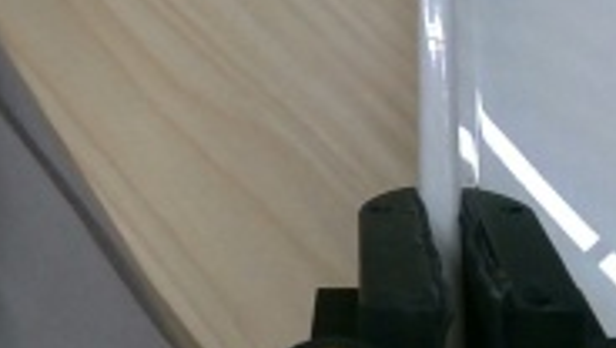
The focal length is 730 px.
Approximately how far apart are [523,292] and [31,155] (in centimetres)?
14.8

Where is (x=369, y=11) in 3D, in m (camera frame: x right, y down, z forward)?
(0.019, -0.048, 0.216)

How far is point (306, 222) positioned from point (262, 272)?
0.056 ft

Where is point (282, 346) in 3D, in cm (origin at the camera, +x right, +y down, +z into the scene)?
(-0.6, 4.2, 17.7)

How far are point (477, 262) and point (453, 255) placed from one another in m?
0.01

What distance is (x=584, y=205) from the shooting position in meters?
0.18

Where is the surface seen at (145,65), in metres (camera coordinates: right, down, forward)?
(-0.046, -0.031, 0.213)

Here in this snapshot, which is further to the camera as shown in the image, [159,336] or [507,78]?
[507,78]

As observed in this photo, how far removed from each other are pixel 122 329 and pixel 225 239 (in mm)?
35

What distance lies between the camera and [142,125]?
20.5 centimetres

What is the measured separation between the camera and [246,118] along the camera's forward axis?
204mm

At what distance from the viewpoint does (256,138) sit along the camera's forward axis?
0.20m

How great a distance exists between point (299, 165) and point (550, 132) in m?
0.07

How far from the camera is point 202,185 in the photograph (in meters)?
0.20

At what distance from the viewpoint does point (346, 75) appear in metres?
0.21

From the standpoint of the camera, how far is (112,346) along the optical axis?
0.548 ft

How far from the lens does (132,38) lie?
217 millimetres

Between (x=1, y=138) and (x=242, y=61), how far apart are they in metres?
0.07

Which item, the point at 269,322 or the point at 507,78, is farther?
the point at 507,78

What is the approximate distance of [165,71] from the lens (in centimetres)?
21.2
